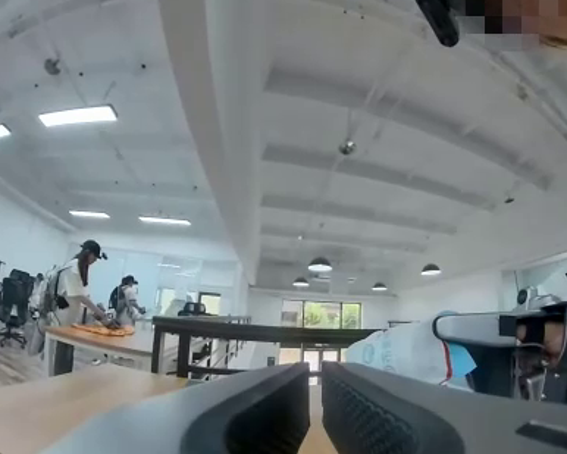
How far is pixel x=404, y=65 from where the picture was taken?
2.02 m
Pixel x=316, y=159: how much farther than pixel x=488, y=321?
3.72 m
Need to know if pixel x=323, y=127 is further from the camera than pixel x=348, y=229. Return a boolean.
false
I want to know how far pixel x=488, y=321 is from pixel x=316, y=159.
3.95 m
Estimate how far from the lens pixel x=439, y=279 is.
5.01 m
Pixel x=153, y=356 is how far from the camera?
0.97 m
